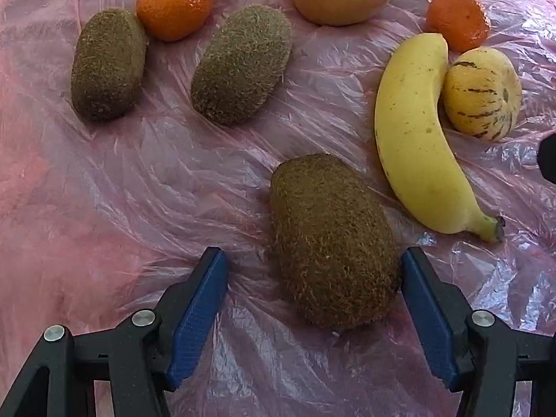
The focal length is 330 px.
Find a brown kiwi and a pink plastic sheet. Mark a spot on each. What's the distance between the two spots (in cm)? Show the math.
Brown kiwi: at (334, 243), depth: about 10.5 cm
Pink plastic sheet: at (57, 219), depth: about 10.0 cm
Gap across the image: about 10.9 cm
Depth gap = 10.5 - 10.0 = 0.5 cm
Straight-line distance = sqrt(gap across the image^2 + depth gap^2) = sqrt(10.9^2 + 0.5^2) = 10.9 cm
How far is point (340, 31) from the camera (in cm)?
18.7
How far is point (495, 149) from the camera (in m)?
0.16
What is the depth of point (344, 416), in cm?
8.8
